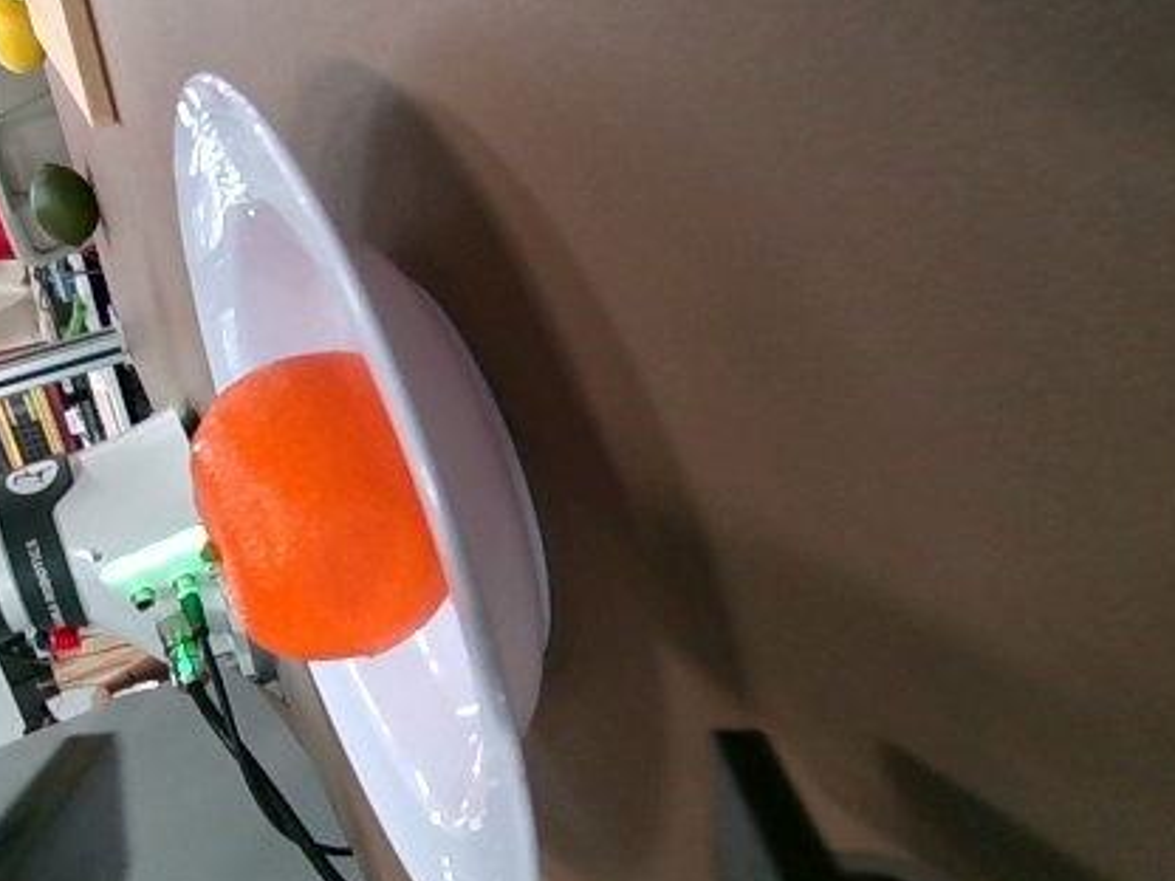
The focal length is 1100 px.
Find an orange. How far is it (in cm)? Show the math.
Location: (303, 487)
Opposite edges: (264, 369), (359, 653)
Size in pixels = √((359 − 264)² + (653 − 369)²) = 299 px
Physical size ≈ 6.6 cm
Depth = focal length × physical size / size in pixels = 1100 × 6.6 / 299 = 24.3 cm
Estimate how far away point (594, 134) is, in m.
0.17
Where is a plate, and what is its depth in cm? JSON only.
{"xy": [430, 718], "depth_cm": 29.4}
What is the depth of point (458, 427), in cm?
20.1
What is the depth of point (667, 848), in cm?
21.9
